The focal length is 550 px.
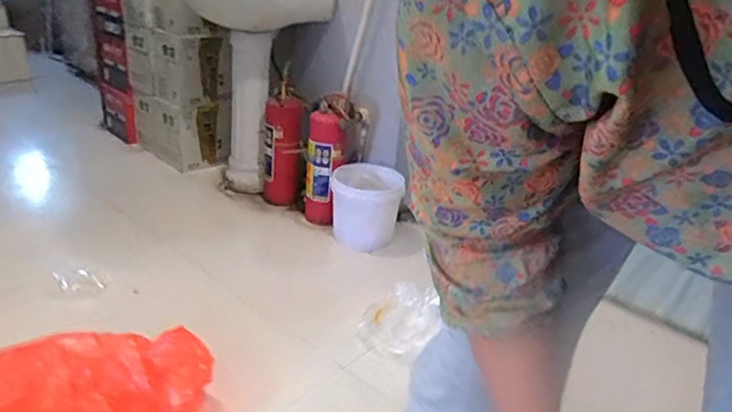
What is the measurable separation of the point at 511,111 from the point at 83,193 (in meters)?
1.999

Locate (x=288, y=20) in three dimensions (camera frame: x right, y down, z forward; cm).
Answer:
(-26.2, -62.9, 184.6)

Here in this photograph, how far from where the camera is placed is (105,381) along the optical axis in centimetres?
106.9

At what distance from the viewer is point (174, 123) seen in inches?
85.55

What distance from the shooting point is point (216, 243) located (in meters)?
1.768

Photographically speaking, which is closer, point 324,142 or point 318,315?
point 318,315

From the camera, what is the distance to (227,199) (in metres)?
2.014

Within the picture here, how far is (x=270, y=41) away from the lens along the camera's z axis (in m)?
1.880

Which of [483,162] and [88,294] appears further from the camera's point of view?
[88,294]

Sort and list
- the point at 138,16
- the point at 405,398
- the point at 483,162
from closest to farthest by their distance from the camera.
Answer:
the point at 483,162, the point at 405,398, the point at 138,16

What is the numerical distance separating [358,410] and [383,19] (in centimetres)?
123.4

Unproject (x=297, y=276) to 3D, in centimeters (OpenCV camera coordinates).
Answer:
(-20.8, 21.5, 166.6)

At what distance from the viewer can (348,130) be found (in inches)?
71.64

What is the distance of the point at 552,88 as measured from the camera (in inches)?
8.72

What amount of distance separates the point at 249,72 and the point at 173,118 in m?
0.455

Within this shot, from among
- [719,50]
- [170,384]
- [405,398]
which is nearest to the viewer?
[719,50]

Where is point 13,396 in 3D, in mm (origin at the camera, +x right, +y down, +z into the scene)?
(-645, 348, 998)

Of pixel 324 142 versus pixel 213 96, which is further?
pixel 213 96

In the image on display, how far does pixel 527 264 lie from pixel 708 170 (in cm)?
18.1

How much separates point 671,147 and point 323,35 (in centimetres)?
179.2

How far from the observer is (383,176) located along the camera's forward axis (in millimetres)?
1770

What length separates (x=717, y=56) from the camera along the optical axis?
0.706 feet

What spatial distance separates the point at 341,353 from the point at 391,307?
0.754ft
